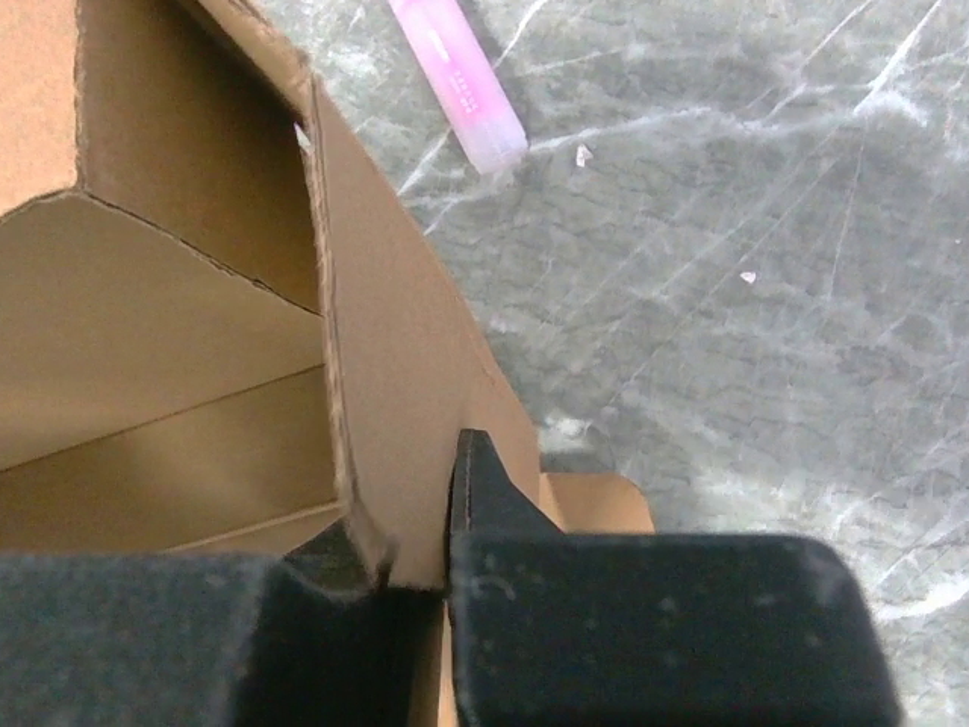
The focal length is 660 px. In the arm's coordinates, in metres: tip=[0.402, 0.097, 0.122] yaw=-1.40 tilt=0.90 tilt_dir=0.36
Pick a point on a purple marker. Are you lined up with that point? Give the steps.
Purple marker: pixel (442, 44)
Where the gripper would land if lowered vertically: (536, 411)
Gap right in the image ≈ -0.034 m
Gap up in the image ≈ 0.140 m
Image right, in the arm's axes = (cos(yaw), sin(yaw)) = (cos(-1.40), sin(-1.40)) = (0.170, -0.985)
Image up, in the arm's axes = (-sin(yaw), cos(yaw)) = (0.985, 0.170)
Move = gap right × image right + gap up × image up = -0.034 × (0.170, -0.985) + 0.140 × (0.985, 0.170) = (0.132, 0.057) m
New position = tip + move = (0.402, 0.097) + (0.132, 0.057) = (0.534, 0.154) m
Distance to move = √(0.132² + 0.057²) = 0.144 m
Lined up (within 0.02 m)? 0.144 ≥ 0.02, so no
